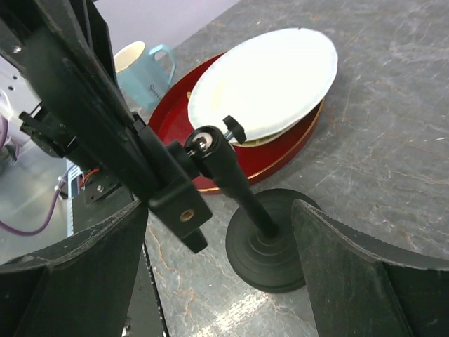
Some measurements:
From where the camera stands, is the stand located at x=261, y=243 or the red plate located at x=259, y=161 closer?
Of the red plate located at x=259, y=161 and the stand located at x=261, y=243, the one nearer the lens is the stand.

Not the length, the width: how wide is the light blue mug, in m?
Side to side, the width of the light blue mug is about 0.110 m.

the depth at the light blue mug, in m?
Along the camera's viewing axis, the light blue mug is 0.475 m out.

Checking: how far is the white plate located at x=271, y=78 from my camera right now, in m?
The estimated depth of the white plate located at x=271, y=78 from the camera is 0.401 m.

